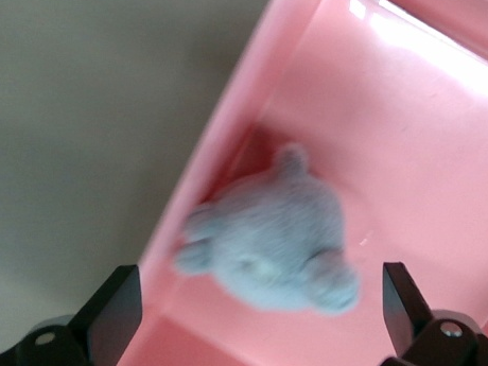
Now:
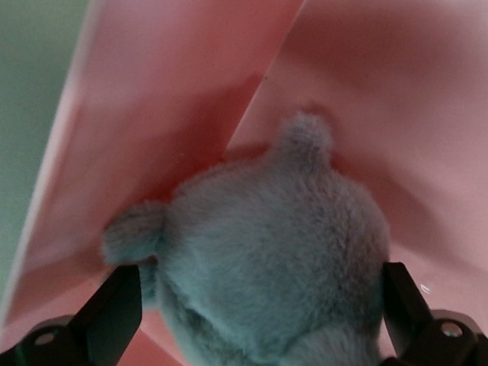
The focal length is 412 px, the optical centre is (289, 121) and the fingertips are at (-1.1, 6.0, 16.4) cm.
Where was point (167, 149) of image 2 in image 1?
[211, 172]
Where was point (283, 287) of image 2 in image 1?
[295, 237]
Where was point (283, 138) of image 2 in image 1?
[281, 158]
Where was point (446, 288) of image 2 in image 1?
[374, 239]
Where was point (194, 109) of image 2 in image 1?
[226, 147]
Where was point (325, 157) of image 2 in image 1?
[306, 166]
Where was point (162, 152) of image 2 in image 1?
[210, 174]
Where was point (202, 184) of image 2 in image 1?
[233, 190]
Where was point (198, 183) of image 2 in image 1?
[230, 190]
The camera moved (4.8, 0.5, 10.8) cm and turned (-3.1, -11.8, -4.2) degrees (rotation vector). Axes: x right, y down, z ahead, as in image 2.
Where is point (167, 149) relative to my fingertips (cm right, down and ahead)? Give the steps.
Same point in image 1: (211, 172)
Lens distortion: small
Corrected for the turn = (211, 172) rotated by (3.1, 11.8, 4.2) degrees = (294, 146)
Parallax in x = 294 - 167 = 127 px
Pixels from centre = 294 - 289 = 5 px
Depth = (focal length * move right - pixels from centre * move ahead) / parallax = (412 * 4.8 - 5 * 10.8) / 127 = (1977.6 - 54) / 127 = 1923.6 / 127 = 15.1 cm
Right of the camera = (x - centre x) * depth / focal length = (167 - 289) * 15.1 / 412 = -4.5 cm
Down from the camera = (y - centre y) * depth / focal length = (149 - 121) * 15.1 / 412 = 1.0 cm
Offset = (right, down, depth) - fingertips = (-4.5, 1.0, 15.1) - (-1.1, 6.0, 16.4) = (-3.4, -5.0, -1.3) cm
Would closing now pinch that exact spot? no
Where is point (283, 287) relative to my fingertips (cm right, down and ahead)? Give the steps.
Same point in image 1: (295, 237)
Lens distortion: small
Corrected for the turn = (295, 237) rotated by (3.1, 11.8, 4.2) degrees = (373, 219)
Parallax in x = 373 - 283 = 90 px
Pixels from centre = 373 - 289 = 84 px
Depth = (focal length * move right - pixels from centre * move ahead) / parallax = (412 * 4.8 - 84 * 10.8) / 90 = (1977.6 - 907.2) / 90 = 1070.4 / 90 = 11.9 cm
Right of the camera = (x - centre x) * depth / focal length = (283 - 289) * 11.9 / 412 = -0.2 cm
Down from the camera = (y - centre y) * depth / focal length = (287 - 121) * 11.9 / 412 = 4.8 cm
Offset = (right, down, depth) - fingertips = (-0.2, 4.8, 11.9) - (-1.1, 6.0, 16.4) = (0.9, -1.2, -4.5) cm
Would closing now pinch that exact spot? maybe
